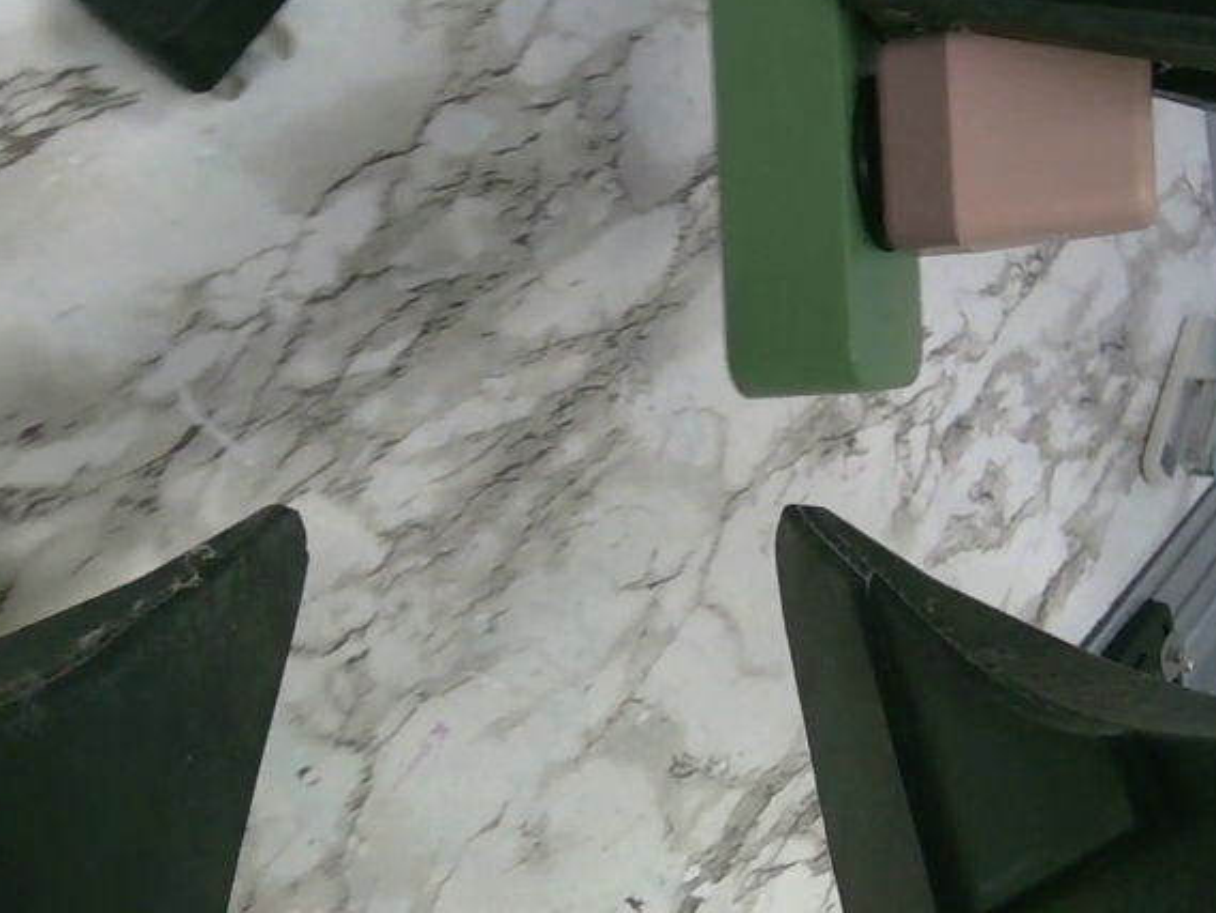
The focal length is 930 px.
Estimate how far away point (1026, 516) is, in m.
0.445
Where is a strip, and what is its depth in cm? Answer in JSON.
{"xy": [798, 165], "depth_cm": 18.2}
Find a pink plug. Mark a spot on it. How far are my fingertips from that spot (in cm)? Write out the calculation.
Where the fingertips would meet: at (545, 528), depth ≈ 14.9 cm
Pink plug: at (1011, 144), depth ≈ 16.2 cm
Ahead = object depth - fingertip depth = 16.2 - 14.9 = 1.3 cm
Right of the fingertips ≈ 8.1 cm
Down from the fingertips ≈ -6.6 cm
Distance = √(ahead² + right² + down²) = √(1.3² + 8.1² + (-6.6)²) = 10.5 cm
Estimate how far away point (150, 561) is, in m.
0.215
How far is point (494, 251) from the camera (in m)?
0.263
